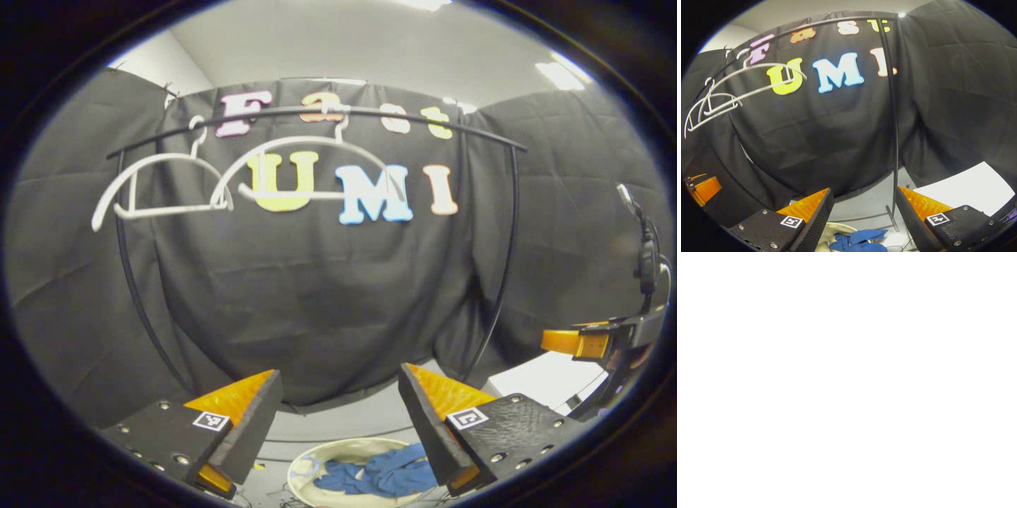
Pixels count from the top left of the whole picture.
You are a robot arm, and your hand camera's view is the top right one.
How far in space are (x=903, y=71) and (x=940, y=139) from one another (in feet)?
2.332

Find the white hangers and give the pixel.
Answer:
[726,93]

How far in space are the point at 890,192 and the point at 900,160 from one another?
1.334ft

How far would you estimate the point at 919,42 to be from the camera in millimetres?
707

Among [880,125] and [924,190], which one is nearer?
[924,190]

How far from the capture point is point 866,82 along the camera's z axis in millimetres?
945

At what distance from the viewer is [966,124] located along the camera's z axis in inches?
20.01

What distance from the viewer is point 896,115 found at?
363 millimetres

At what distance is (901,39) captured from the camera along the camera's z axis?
2.790 ft

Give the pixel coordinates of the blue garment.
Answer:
(859, 243)

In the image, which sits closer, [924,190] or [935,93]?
[924,190]

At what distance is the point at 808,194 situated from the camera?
103.7cm

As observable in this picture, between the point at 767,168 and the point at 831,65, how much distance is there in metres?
1.110

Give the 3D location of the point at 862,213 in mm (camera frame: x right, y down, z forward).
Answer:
(86, 780, 787)

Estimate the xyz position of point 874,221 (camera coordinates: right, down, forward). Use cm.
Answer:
(16.6, 79.9, 68.9)

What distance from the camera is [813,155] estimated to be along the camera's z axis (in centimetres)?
96.8

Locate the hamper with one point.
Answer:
[826,251]

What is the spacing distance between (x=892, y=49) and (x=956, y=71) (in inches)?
23.92

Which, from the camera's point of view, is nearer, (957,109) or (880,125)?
(957,109)

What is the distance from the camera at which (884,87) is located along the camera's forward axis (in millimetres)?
951
